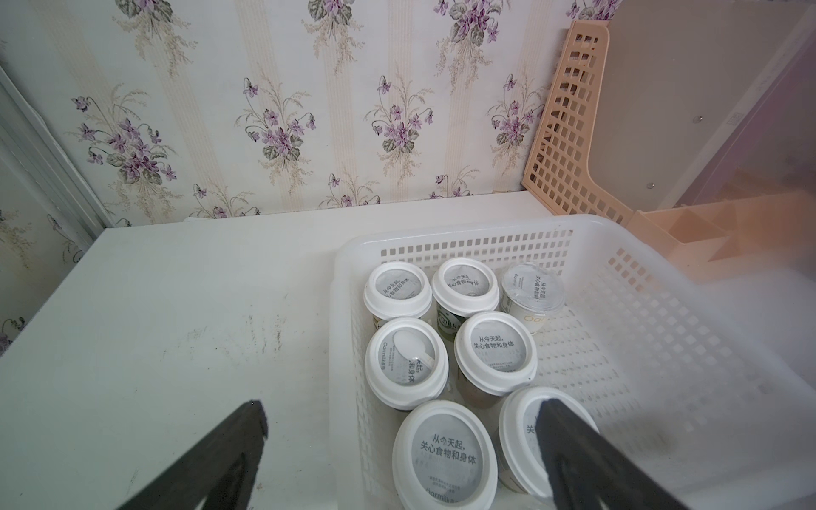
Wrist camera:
What is the remaining forward travel for the fingers to reach the foil-topped cup located at (534, 292)?
207 mm
Give the horizontal offset in the image from the fingertips to the foil-topped cup located at (534, 292).
right: 149 mm
